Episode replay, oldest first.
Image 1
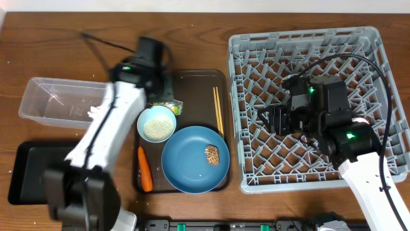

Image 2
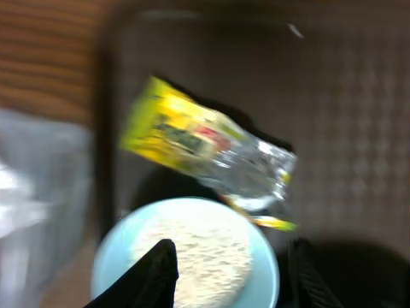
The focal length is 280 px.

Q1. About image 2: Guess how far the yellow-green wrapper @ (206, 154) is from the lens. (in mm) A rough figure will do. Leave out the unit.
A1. 210

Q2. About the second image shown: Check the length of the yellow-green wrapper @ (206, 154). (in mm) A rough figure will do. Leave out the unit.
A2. 136

